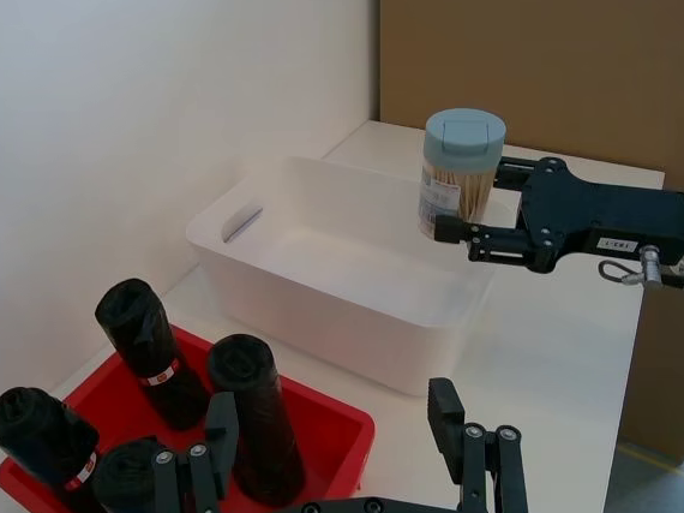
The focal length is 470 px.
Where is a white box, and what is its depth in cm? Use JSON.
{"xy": [317, 257], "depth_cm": 61.7}
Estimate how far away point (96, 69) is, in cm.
43.7
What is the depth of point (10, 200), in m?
0.402
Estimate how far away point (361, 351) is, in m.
0.433
